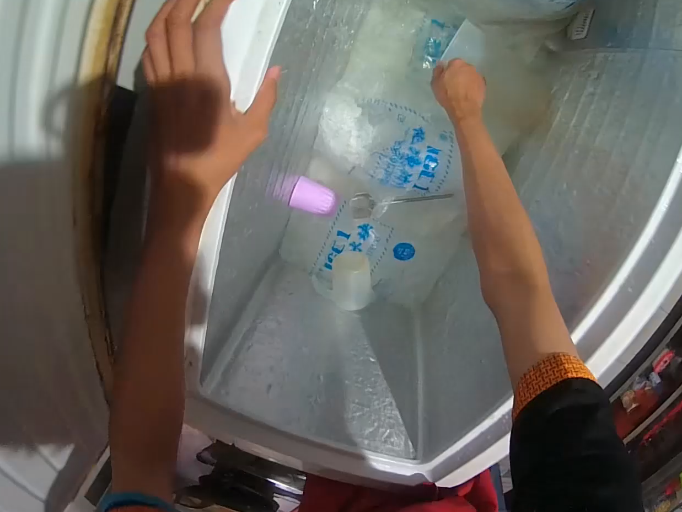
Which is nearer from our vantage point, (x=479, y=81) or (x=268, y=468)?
(x=479, y=81)

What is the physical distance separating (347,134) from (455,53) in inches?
10.15

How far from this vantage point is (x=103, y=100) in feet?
0.62

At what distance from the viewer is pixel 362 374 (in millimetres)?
658

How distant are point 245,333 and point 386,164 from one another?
1.407 feet

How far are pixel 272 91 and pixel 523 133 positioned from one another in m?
0.57

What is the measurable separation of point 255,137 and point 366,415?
517mm

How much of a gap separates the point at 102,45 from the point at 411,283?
777mm

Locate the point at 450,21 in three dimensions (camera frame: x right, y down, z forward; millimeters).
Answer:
(242, -494, 573)

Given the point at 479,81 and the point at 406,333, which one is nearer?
the point at 479,81

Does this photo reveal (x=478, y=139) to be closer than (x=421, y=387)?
Yes

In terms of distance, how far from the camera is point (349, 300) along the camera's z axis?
80.3 centimetres

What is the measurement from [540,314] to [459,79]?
379mm

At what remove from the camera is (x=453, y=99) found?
0.46 meters

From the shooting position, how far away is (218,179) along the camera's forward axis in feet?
0.81

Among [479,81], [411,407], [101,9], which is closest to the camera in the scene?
[101,9]

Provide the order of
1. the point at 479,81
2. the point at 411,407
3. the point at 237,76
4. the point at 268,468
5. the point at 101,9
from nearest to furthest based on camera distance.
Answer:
the point at 101,9 → the point at 237,76 → the point at 479,81 → the point at 411,407 → the point at 268,468

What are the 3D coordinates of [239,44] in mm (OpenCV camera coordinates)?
(-83, -173, 232)

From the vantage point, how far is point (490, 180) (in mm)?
374

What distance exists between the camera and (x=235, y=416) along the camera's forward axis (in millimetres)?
487

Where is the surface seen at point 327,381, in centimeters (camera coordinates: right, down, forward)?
(-2.3, 23.6, 61.2)

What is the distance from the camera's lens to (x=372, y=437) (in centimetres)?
54.1

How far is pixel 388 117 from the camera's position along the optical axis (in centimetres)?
63.2
